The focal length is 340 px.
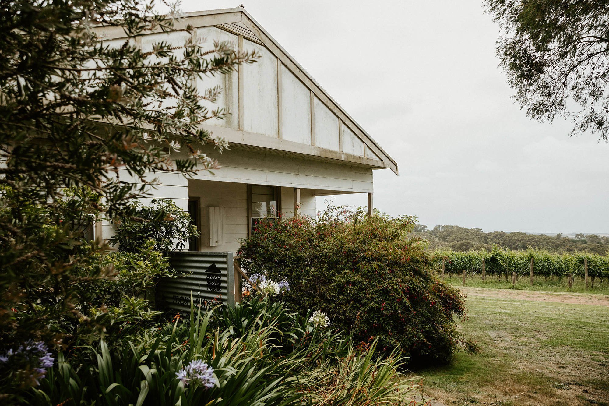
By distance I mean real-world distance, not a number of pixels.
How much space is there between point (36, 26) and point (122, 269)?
2.37 meters

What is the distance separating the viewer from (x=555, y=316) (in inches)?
400

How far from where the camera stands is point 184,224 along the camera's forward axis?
530 centimetres

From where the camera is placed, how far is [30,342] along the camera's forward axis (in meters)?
1.49

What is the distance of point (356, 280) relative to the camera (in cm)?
509

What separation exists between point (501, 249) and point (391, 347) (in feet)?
64.9

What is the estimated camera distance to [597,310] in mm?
11320

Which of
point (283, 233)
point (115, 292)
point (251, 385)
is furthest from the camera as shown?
point (283, 233)

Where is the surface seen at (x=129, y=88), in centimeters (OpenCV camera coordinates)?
(-78, -51, 152)

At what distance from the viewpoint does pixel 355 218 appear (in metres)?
6.77

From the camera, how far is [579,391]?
4652mm

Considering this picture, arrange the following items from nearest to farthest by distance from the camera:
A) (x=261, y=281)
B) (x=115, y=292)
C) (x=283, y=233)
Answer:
(x=115, y=292) → (x=261, y=281) → (x=283, y=233)

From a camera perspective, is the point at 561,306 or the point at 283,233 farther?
the point at 561,306

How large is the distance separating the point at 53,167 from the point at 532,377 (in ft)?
21.0

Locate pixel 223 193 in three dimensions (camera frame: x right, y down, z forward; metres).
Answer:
(-2.10, -0.25, 8.88)

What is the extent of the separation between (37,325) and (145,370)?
813 mm

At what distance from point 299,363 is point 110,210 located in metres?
2.56

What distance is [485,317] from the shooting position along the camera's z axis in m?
9.88

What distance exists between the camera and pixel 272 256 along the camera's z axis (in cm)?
661

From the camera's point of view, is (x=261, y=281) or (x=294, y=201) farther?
(x=294, y=201)

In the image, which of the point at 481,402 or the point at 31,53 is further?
the point at 481,402

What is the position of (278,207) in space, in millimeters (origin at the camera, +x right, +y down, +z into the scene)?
(-753, 122, 9758)

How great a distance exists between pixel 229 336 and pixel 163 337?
69 cm
